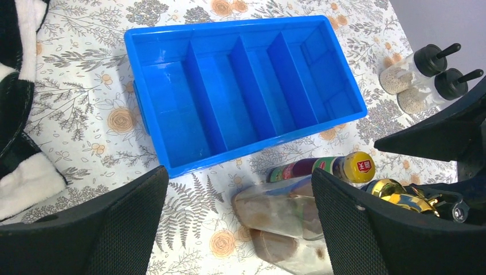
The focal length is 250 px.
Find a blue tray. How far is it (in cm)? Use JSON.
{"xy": [245, 85], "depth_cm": 42.3}
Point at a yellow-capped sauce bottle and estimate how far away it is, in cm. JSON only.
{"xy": [351, 167], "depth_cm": 24.7}
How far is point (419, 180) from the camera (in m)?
0.54
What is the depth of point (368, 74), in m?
0.57
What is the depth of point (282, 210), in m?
0.26
